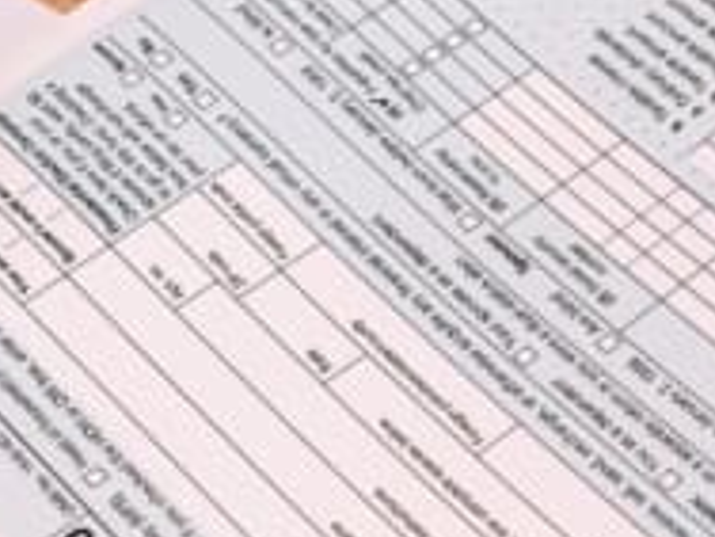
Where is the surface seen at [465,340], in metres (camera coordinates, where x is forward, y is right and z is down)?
(0.61, 0.02, 0.02)

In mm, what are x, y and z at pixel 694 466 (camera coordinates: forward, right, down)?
(588, 74, 44)

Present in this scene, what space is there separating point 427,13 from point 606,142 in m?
0.06

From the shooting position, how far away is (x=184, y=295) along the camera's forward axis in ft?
2.01

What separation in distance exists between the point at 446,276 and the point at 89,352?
8cm

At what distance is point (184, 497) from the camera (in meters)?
0.59

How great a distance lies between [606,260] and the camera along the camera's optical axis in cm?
62

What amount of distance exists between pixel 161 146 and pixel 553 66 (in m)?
0.10

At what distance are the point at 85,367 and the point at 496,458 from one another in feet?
0.31

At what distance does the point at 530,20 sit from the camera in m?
0.65

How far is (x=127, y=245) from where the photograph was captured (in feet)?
2.03

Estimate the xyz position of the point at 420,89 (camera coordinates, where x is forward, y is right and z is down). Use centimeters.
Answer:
(65, 2, -4)

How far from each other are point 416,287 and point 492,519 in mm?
61

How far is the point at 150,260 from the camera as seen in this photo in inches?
24.3

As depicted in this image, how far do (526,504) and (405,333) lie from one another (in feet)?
0.17

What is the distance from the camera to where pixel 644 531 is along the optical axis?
1.91 feet

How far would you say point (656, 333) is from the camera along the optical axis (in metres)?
0.61

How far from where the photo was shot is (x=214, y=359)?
603 mm
